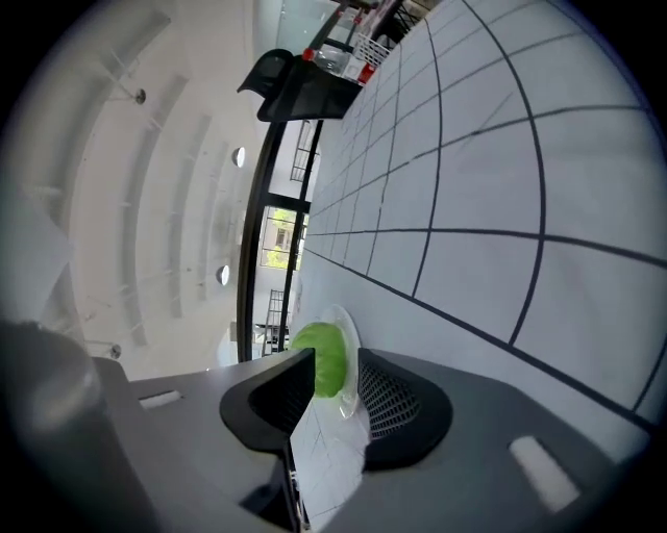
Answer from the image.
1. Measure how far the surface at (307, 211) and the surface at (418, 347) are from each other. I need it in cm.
approx. 73.3 centimetres
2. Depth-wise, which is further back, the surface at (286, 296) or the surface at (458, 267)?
the surface at (286, 296)
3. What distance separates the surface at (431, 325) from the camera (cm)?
approx. 8.8 centimetres
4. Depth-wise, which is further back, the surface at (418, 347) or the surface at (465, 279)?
the surface at (418, 347)
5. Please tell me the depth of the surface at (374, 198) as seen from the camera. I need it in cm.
approx. 17.6 centimetres
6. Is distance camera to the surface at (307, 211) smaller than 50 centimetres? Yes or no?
no
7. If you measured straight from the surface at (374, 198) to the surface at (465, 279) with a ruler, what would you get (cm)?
approx. 14.0 centimetres
